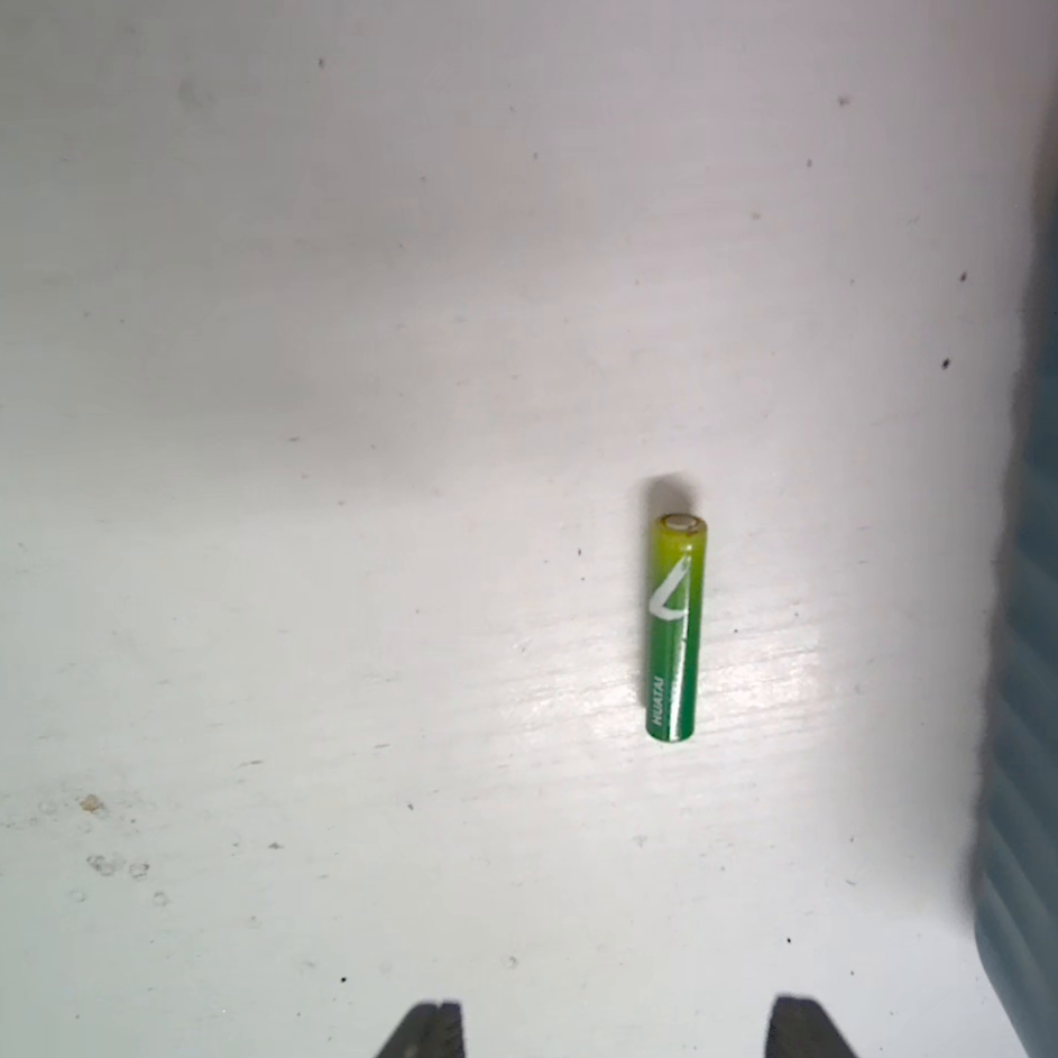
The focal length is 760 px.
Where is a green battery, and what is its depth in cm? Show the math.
Location: (672, 628)
Opposite edges: (665, 741), (679, 513)
Size in the image = √((679 - 665)² + (741 - 513)²) = 228 px
Physical size ≈ 4.4 cm
Distance from the camera = focal length · physical size / size in the image = 760 · 4.4 / 228 = 14.7 cm
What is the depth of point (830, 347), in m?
0.131
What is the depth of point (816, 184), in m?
0.119
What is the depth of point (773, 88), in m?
0.113
